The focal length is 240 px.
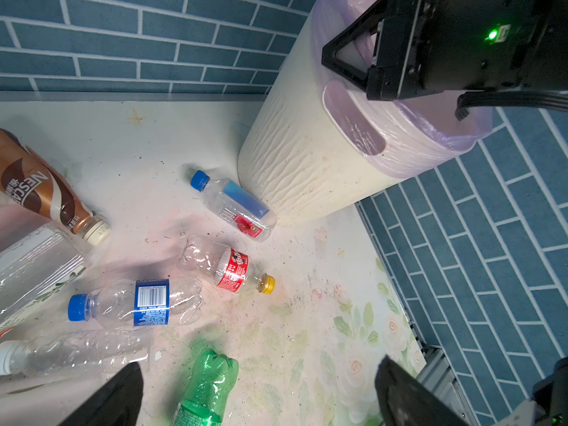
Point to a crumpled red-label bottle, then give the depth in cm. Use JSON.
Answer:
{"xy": [228, 269], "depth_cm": 35.0}

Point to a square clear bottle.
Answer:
(236, 206)

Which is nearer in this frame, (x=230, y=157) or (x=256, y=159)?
(x=256, y=159)

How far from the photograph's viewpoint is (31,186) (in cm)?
25.8

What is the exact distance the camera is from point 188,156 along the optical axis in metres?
0.45

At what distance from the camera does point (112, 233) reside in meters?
0.33

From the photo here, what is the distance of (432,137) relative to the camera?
0.872 feet

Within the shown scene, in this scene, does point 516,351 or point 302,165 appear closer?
point 302,165

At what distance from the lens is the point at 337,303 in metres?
0.52

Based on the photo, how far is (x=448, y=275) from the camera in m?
0.60

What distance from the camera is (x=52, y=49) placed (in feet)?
1.08

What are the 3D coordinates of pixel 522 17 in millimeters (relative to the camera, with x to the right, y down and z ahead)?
(117, -90, 142)

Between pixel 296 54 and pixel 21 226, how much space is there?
1.353 feet

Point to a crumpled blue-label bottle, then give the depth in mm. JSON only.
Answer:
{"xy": [140, 302], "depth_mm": 277}

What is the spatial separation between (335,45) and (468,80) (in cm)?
11.1

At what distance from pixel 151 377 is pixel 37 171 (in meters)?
0.29

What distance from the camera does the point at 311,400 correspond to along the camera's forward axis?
0.41 m

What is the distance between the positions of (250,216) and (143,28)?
317 millimetres

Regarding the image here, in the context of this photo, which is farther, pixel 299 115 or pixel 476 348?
pixel 476 348

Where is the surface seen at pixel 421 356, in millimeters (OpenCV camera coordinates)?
(334, 331, 602)
